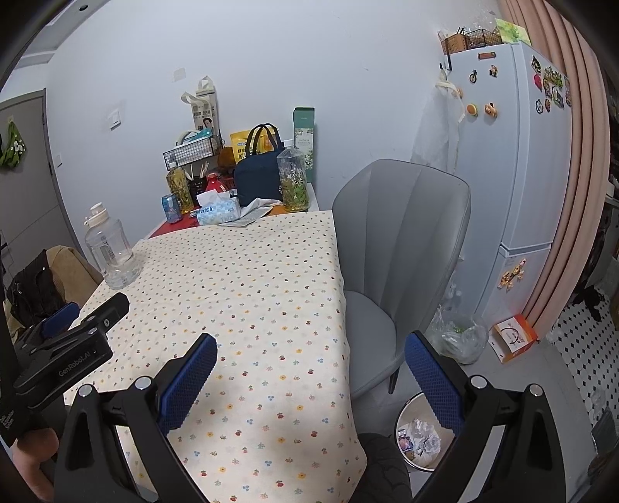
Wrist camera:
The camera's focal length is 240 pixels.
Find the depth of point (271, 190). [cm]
approx. 79.9 cm

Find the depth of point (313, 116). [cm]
approx. 88.7 cm

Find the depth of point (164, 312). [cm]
approx. 41.0 cm

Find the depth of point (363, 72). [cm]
approx. 81.5 cm

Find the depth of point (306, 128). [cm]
approx. 91.9 cm

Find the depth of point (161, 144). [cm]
approx. 94.9 cm

